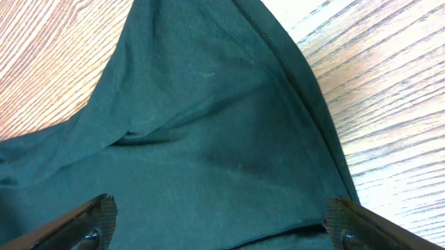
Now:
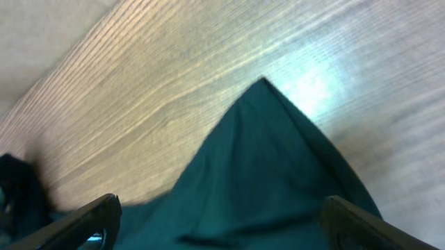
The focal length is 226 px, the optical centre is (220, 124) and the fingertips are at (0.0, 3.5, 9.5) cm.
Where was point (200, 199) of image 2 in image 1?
[127, 94]
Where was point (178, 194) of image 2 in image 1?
[103, 94]
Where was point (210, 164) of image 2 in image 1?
[131, 53]
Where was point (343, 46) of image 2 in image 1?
out of view
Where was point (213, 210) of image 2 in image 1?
[142, 103]
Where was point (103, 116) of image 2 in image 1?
out of view
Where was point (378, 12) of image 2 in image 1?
out of view
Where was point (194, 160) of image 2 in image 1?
[114, 52]
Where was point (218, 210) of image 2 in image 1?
[148, 102]
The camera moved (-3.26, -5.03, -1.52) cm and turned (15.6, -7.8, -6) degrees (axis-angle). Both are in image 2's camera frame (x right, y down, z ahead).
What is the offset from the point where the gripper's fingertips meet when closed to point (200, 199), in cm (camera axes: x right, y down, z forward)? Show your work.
Same point in image 1: (127, 94)
Lens distortion: small
Corrected for the turn = (127, 94) rotated by (-15.6, 7.8, 6) degrees = (162, 148)
Parallax in y = 148 − 199 = -51 px
Pixels from centre = 148 − 124 = 24 px
Depth = (focal length × move down − pixels from centre × move ahead) ÷ parallax = (226 × (-5.03) − 24 × (-1.52)) ÷ (-51) = (-1136.78 − (-36.48)) ÷ (-51) = -1100.3 ÷ (-51) = 21.6 cm
Right of the camera = (x − centre x) × depth ÷ focal length = (200 − 220) × 21.6 ÷ 226 = -1.9 cm
Down from the camera = (y − centre y) × depth ÷ focal length = (199 − 124) × 21.6 ÷ 226 = 7.2 cm
Offset = (right, down, depth) − fingertips = (-1.9, 7.2, 21.6) − (0.0, 3.5, 9.5) = (-1.9, 3.7, 12.1) cm
Would closing now pinch that exact spot? no
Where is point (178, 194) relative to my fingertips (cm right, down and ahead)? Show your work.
Same point in image 1: (103, 94)
Lens distortion: small
Corrected for the turn = (103, 94) rotated by (-15.6, 7.8, 6) degrees = (141, 146)
Parallax in y = 146 − 194 = -48 px
Pixels from centre = 146 − 124 = 22 px
Depth = (focal length × move down − pixels from centre × move ahead) ÷ parallax = (226 × (-5.03) − 22 × (-1.52)) ÷ (-48) = (-1136.78 − (-33.44)) ÷ (-48) = -1103.34 ÷ (-48) = 23.0 cm
Right of the camera = (x − centre x) × depth ÷ focal length = (178 − 220) × 23.0 ÷ 226 = -4.3 cm
Down from the camera = (y − centre y) × depth ÷ focal length = (194 − 124) × 23.0 ÷ 226 = 7.1 cm
Offset = (right, down, depth) − fingertips = (-4.3, 7.1, 23.0) − (0.0, 3.5, 9.5) = (-4.3, 3.6, 13.5) cm
Would closing now pinch that exact spot? no
